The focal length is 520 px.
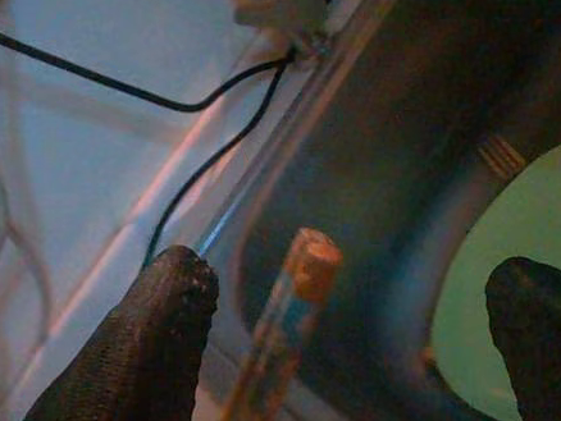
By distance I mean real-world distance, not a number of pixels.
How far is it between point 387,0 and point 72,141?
0.273 m

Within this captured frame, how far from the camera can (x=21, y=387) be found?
0.403 m

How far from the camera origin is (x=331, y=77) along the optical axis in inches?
16.17

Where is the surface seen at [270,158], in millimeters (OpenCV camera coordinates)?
(-6, -39, 398)

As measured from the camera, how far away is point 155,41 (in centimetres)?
43.0

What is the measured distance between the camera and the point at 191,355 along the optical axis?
88mm

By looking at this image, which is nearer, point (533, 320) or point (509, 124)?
point (533, 320)

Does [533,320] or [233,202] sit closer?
[533,320]

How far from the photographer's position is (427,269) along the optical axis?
41.9cm

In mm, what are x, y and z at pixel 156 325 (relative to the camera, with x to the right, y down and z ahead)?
(-18, 17, 76)

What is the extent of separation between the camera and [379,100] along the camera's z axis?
1.372 ft

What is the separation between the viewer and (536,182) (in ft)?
1.268

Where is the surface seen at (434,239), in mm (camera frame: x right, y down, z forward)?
(131, 25, 430)

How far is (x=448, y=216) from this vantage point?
43.5 centimetres

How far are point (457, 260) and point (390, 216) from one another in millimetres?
66

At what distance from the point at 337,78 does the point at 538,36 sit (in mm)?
194

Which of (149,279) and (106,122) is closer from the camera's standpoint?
(149,279)

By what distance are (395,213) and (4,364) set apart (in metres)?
0.331

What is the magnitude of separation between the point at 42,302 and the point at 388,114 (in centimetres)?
31.4

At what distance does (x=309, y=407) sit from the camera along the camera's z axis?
215 millimetres

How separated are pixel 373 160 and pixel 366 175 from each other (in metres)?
0.014
